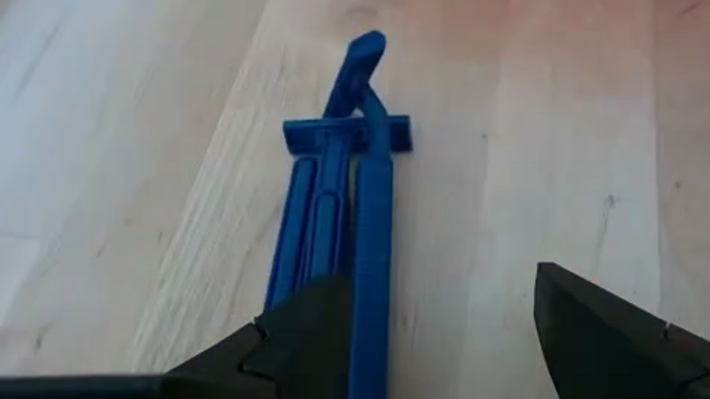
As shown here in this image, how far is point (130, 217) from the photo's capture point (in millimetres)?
165

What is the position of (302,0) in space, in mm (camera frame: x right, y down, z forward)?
(-20, -78, 189)

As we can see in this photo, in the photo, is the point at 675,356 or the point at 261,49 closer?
the point at 675,356

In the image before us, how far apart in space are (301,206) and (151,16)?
124 mm

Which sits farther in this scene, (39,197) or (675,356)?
(39,197)

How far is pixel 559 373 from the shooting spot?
0.292ft

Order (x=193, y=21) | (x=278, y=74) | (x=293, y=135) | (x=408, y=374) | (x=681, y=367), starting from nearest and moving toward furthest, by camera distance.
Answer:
(x=681, y=367)
(x=408, y=374)
(x=293, y=135)
(x=278, y=74)
(x=193, y=21)

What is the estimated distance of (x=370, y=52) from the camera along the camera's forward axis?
0.13 meters

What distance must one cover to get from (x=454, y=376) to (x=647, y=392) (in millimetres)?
62

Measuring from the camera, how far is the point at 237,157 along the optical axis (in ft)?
0.54

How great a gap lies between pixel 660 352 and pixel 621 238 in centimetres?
6.8

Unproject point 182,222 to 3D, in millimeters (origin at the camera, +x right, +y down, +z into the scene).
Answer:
(-55, 7, 159)

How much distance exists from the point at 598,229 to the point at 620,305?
0.168 feet

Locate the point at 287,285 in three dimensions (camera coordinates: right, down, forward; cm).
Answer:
(-1.8, 2.3, 13.0)

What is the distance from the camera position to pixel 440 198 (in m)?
0.14

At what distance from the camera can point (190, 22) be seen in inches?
7.86

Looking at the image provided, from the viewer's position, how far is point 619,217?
0.12 meters

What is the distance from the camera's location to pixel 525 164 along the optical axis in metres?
0.14

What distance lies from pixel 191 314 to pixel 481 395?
0.09 metres

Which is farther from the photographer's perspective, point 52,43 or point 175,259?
point 52,43

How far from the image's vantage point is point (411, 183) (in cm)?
14.4

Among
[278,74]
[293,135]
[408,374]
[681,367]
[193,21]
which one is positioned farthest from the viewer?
[193,21]
